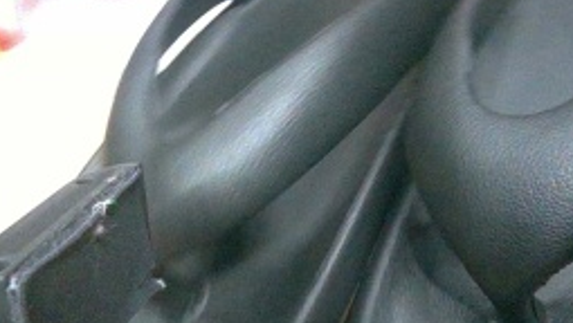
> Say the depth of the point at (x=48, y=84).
247 millimetres
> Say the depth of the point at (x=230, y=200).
136 millimetres
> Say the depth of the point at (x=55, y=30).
278 millimetres
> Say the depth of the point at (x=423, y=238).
146 millimetres
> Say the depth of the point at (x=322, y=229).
144 millimetres
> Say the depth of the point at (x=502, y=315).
119 millimetres
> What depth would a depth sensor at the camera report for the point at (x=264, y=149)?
130 millimetres
